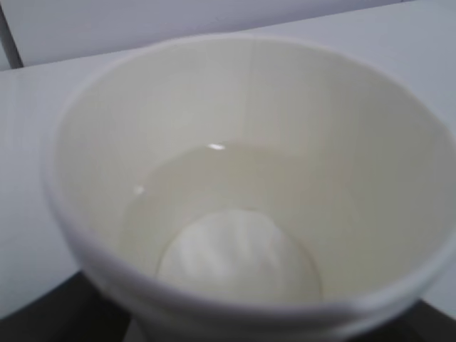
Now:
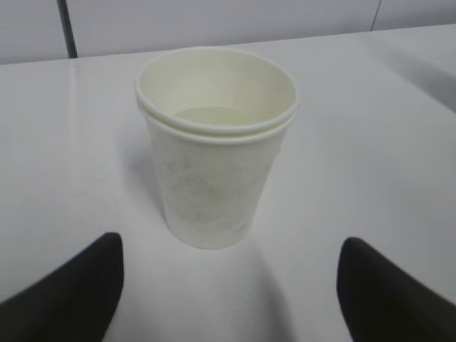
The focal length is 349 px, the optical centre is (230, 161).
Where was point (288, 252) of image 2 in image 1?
out of view
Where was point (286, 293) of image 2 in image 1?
out of view
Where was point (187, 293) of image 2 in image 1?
out of view
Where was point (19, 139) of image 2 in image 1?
out of view
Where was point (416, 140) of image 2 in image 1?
out of view
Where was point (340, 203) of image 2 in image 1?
out of view
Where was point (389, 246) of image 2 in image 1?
out of view
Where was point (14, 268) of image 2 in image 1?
out of view
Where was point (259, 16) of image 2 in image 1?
out of view
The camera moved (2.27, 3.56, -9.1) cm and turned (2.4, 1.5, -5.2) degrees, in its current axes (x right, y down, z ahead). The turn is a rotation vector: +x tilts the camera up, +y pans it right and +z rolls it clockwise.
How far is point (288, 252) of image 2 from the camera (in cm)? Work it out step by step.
Match in image 1: out of view, so can't triangulate
Estimated depth ≈ 22.4 cm
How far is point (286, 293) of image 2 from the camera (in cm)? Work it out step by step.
Match in image 1: out of view, so can't triangulate
Estimated depth ≈ 20.3 cm
